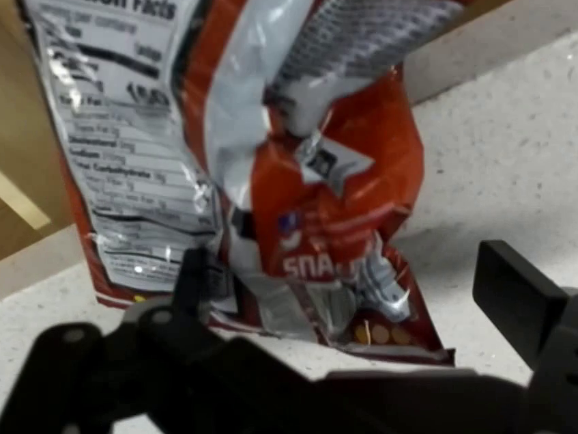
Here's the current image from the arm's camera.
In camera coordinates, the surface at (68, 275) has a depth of 7.6 inches.
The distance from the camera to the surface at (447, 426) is 3.3 inches.
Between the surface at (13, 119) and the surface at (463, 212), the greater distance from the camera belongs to the surface at (13, 119).
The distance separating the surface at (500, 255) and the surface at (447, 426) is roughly 3.0 inches.
